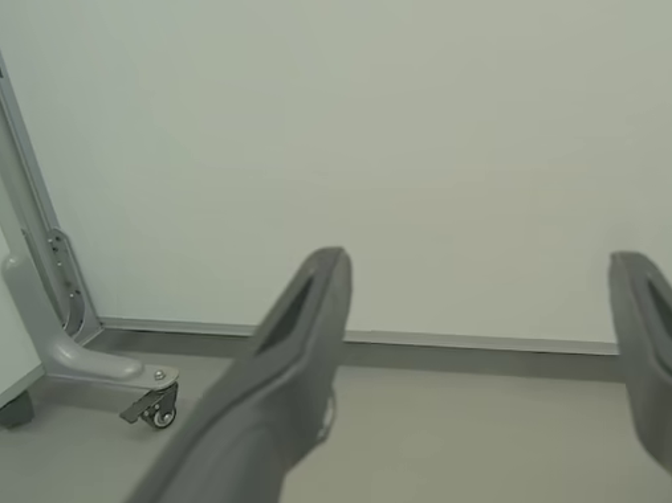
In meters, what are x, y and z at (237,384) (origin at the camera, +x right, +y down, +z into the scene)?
(-0.012, 0.017, 0.088)

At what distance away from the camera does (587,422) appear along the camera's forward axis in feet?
2.633

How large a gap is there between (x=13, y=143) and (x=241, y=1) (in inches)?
16.46

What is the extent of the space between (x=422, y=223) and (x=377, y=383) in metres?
0.268

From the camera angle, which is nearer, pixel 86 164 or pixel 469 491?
pixel 469 491

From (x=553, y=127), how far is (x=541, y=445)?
0.393 m

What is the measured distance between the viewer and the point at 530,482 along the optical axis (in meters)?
0.744

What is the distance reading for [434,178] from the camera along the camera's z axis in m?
0.811

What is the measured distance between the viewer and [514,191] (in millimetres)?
778

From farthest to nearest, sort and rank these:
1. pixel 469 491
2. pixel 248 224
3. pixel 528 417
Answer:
pixel 248 224
pixel 528 417
pixel 469 491

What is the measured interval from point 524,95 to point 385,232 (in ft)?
0.861

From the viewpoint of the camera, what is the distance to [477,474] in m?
0.771

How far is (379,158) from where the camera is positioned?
82.6 centimetres

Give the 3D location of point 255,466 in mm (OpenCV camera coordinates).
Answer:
(-9, 25, 79)

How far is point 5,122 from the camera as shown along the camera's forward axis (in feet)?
3.229

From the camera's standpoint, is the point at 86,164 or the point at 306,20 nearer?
the point at 306,20

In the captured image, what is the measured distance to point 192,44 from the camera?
851mm

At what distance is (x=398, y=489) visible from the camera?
0.782 m

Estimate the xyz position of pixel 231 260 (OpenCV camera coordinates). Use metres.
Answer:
(-0.149, 0.012, 0.986)

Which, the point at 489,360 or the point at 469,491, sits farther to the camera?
the point at 489,360

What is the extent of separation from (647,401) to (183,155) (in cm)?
89.7

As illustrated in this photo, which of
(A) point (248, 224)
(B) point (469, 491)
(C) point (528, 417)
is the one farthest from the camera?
(A) point (248, 224)

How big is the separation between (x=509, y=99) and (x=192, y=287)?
0.564 m
